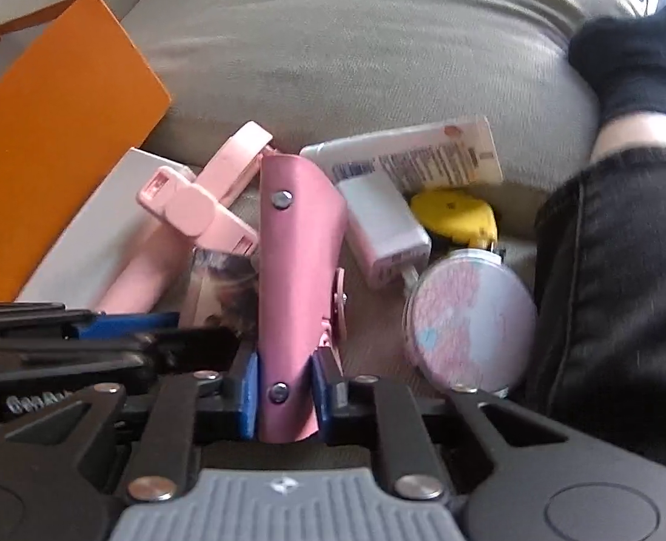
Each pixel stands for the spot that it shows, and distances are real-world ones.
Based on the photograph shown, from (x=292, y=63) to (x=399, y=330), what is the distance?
0.22m

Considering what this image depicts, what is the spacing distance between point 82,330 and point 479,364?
185mm

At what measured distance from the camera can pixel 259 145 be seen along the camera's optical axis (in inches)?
11.00

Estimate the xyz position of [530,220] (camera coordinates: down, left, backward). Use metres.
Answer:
(-0.028, -0.115, -0.245)

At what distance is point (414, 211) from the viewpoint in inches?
9.56

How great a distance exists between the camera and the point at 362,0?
338 millimetres

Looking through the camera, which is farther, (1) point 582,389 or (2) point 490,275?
(2) point 490,275

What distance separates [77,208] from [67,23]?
127 millimetres

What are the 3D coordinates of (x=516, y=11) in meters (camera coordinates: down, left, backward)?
(-0.215, -0.160, -0.315)

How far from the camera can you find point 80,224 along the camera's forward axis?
261 mm

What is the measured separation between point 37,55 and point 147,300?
16.8cm

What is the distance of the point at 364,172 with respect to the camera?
0.797ft

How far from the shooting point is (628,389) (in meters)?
0.12

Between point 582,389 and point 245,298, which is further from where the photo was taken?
point 245,298

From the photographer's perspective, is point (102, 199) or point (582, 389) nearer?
point (582, 389)

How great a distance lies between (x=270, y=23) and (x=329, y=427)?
14.06 inches

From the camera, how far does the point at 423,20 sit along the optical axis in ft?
1.03

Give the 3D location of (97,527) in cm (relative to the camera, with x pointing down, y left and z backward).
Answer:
(3.3, 2.9, -4.4)

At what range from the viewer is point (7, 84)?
199mm

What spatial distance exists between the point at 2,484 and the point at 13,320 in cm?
15.2

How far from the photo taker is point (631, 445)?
0.387ft
